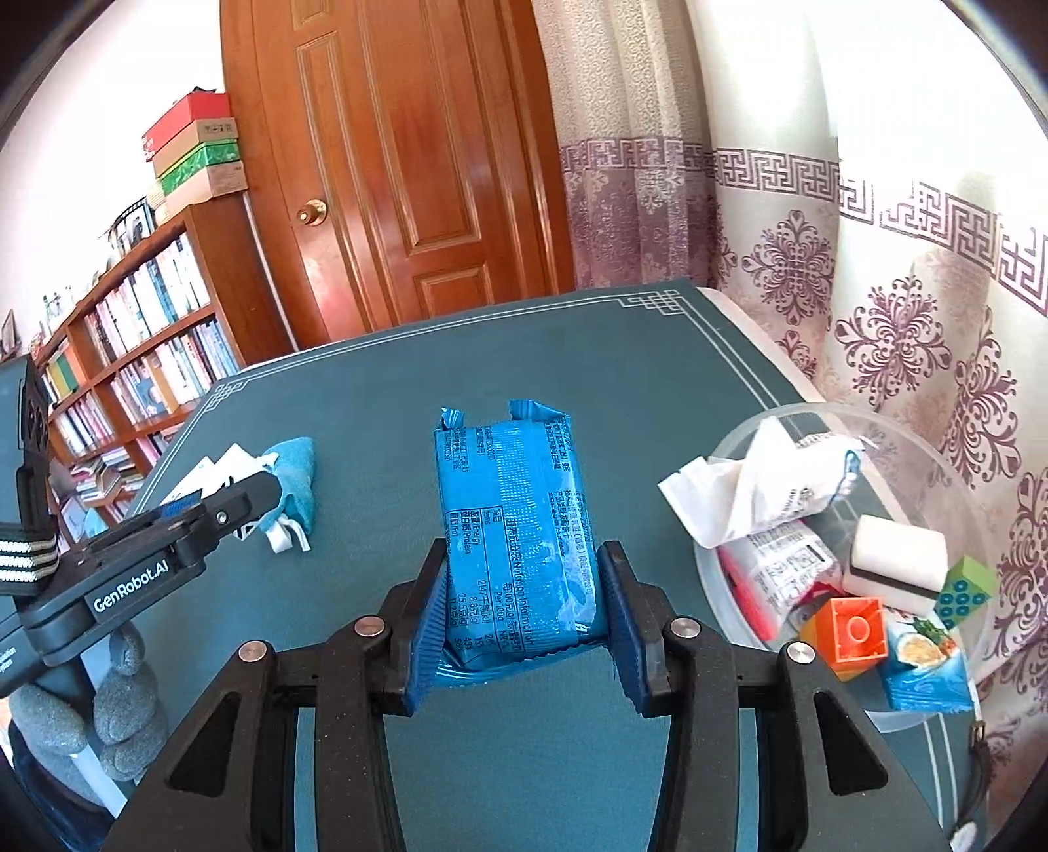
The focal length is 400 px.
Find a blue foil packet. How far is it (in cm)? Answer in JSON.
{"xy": [522, 563], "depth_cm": 10.6}
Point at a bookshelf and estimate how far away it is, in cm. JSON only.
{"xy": [234, 332], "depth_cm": 75.9}
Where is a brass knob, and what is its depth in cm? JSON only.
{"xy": [311, 214], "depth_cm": 78.6}
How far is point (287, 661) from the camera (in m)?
0.065
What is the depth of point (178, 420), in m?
0.923
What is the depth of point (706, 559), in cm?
17.6
